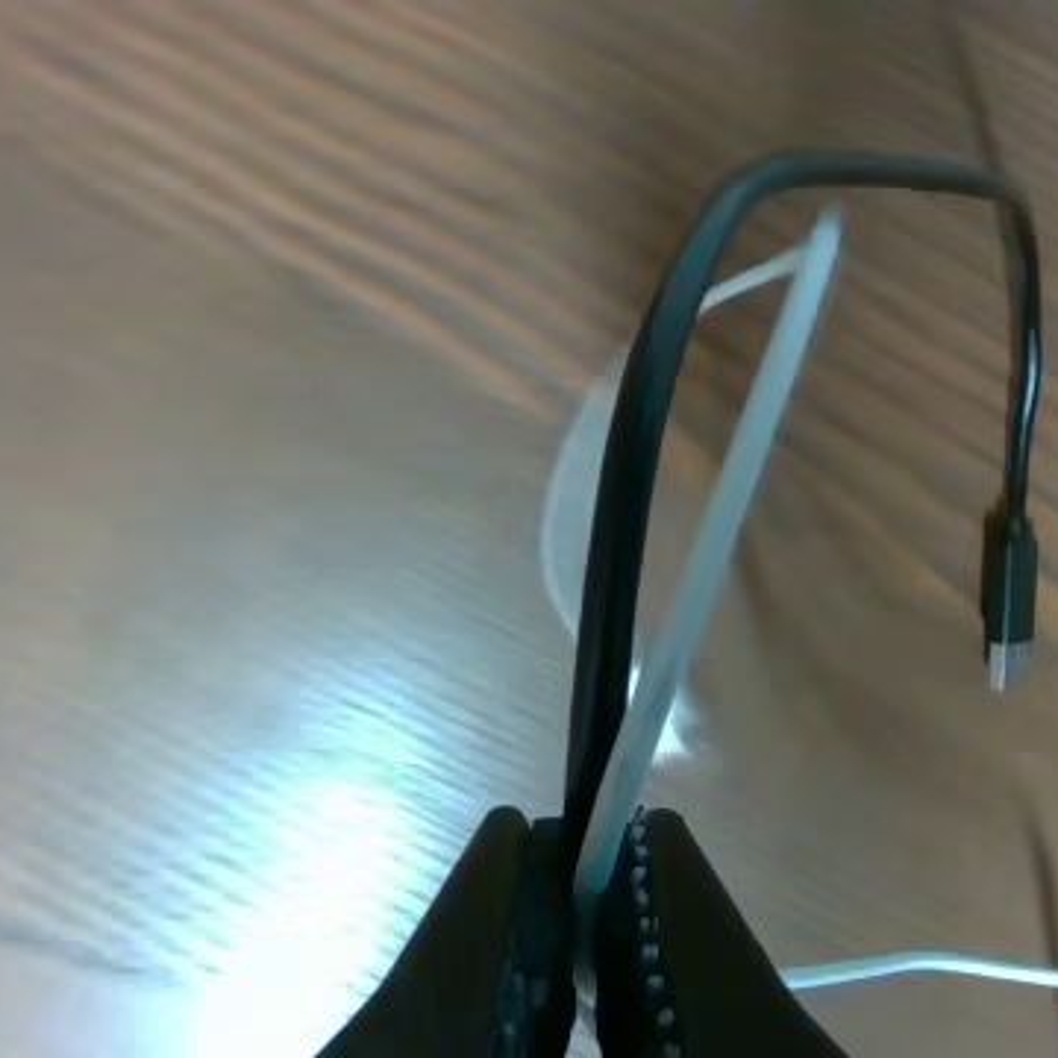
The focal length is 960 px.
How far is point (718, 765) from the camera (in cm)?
25.6
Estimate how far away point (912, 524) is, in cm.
25.3
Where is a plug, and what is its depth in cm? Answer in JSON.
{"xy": [1009, 545], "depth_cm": 25.4}
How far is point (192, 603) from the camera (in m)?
0.249
